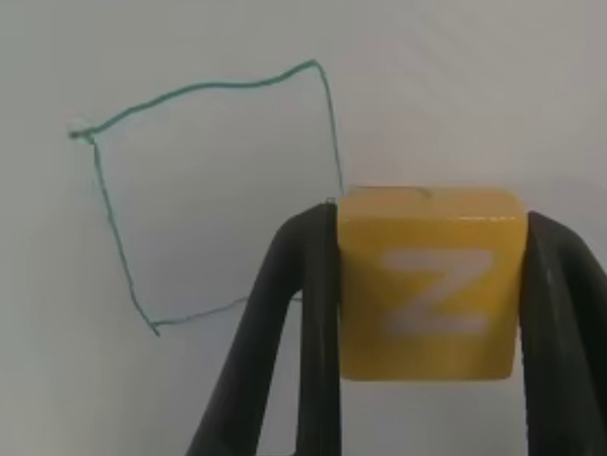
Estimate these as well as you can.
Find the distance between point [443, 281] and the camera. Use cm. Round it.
12 centimetres
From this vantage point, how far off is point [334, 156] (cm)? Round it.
14 centimetres
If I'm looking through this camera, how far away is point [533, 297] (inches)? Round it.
4 inches
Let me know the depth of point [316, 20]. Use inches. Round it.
5 inches
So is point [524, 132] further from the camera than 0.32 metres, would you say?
nope
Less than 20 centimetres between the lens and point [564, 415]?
yep
